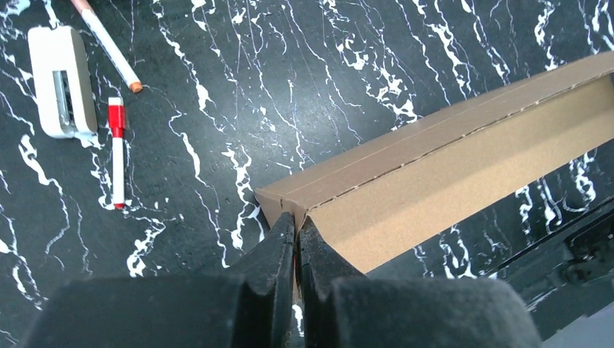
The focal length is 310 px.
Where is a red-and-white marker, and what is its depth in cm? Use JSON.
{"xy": [116, 101], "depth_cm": 31.4}
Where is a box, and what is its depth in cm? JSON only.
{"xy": [382, 196], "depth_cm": 18.4}
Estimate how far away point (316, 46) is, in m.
0.374
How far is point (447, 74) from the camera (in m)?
0.409
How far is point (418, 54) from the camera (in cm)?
40.2
